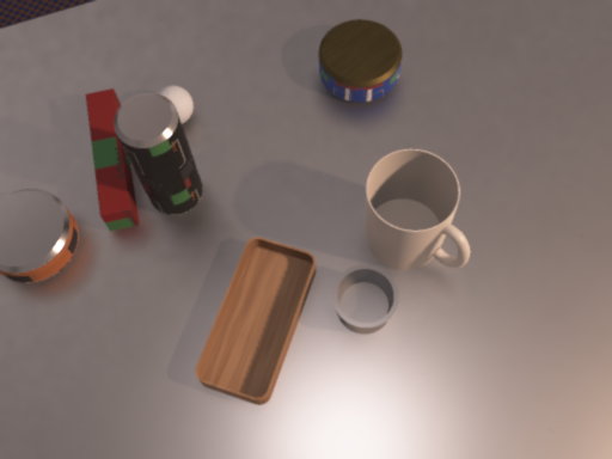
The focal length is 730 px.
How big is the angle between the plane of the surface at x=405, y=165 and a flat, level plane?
89°
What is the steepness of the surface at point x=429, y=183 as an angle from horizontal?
88°
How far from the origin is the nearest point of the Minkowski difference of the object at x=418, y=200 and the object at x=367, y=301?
0.6 inches
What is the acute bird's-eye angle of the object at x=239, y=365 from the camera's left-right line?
71°
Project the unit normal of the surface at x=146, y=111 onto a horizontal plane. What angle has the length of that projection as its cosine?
90°
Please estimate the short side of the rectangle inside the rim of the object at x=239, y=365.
2.5 inches
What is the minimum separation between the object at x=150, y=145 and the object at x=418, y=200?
6.3 inches
